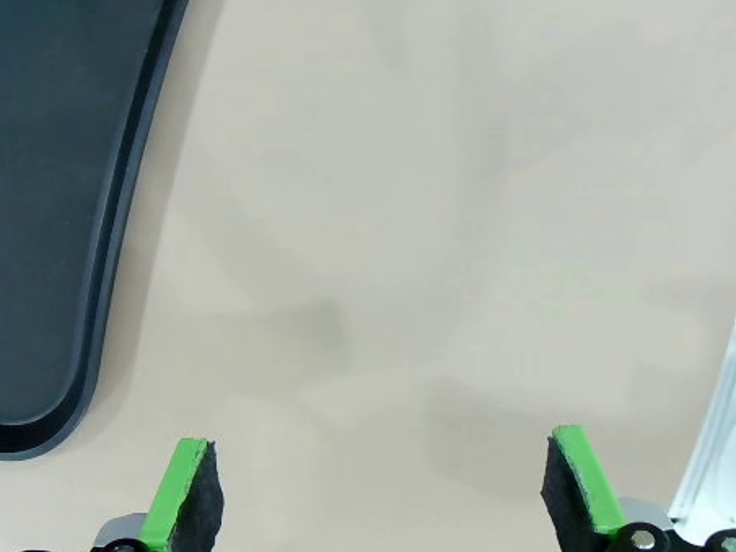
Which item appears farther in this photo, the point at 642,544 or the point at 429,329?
the point at 429,329

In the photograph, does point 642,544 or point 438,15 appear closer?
point 642,544

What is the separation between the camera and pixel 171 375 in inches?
9.98

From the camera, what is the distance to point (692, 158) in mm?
270

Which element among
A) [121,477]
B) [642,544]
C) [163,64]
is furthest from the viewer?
[121,477]

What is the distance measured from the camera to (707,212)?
27.3 cm

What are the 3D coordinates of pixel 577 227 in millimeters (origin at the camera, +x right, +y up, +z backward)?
(99, 23, -266)

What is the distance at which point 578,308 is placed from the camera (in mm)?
270

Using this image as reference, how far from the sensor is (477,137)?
25.7 cm

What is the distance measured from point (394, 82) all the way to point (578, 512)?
0.651ft

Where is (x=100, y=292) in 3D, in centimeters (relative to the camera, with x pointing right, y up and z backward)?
(-11.5, -0.7, -23.5)

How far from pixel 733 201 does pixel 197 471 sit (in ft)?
0.96

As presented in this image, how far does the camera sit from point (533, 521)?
0.28 meters

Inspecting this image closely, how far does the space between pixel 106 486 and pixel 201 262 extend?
0.396 feet

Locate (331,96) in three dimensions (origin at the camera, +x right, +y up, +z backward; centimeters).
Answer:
(-1.6, 7.8, -24.9)

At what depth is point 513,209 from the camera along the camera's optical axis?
0.26 m

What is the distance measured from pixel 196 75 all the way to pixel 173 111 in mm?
19

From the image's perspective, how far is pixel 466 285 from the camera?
263 millimetres

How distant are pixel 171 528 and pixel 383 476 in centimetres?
18.2

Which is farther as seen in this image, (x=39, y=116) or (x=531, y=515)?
(x=531, y=515)

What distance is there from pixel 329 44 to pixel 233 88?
0.05 meters

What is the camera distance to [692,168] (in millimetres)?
270

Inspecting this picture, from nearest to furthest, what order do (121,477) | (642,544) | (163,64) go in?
(642,544) < (163,64) < (121,477)
